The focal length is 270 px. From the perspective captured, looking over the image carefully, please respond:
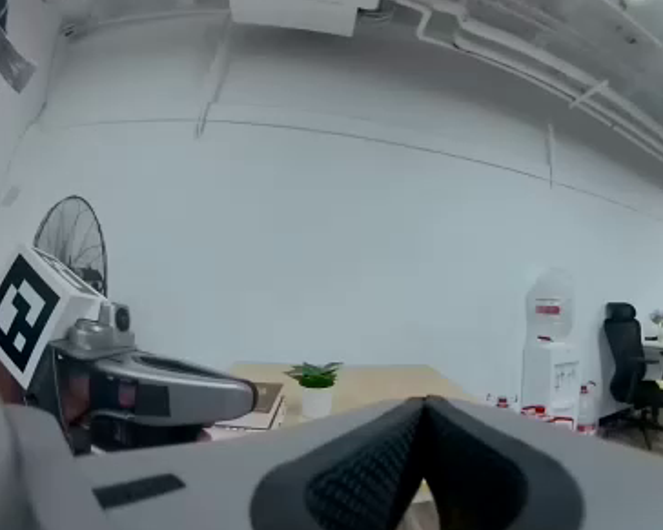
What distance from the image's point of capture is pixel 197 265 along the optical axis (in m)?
1.64

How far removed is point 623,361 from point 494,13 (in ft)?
9.90

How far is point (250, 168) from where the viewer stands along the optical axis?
1.71 m

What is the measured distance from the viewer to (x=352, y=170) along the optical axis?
5.606 feet

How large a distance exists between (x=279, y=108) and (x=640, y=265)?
11.583 ft

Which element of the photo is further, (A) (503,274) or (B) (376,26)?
(B) (376,26)

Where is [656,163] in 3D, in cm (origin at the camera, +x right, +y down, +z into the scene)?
(397.3, -138.4, 177.1)

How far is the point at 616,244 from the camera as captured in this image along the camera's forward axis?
1.63 meters

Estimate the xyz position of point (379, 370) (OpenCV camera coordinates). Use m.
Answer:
(0.220, 0.527, 1.313)

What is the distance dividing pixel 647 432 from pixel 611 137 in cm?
299.3

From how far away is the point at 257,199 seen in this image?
1685mm

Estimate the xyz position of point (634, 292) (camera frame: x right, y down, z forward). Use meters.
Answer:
(2.805, 0.284, 1.567)

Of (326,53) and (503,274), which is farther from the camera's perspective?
(326,53)

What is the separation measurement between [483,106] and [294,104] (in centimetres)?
146.6

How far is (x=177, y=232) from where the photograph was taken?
1.66 m

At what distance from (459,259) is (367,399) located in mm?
1128

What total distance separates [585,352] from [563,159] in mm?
1727

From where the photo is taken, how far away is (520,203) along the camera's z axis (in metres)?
1.69

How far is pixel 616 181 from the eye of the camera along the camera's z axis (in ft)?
5.64

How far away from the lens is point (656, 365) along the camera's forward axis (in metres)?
1.14
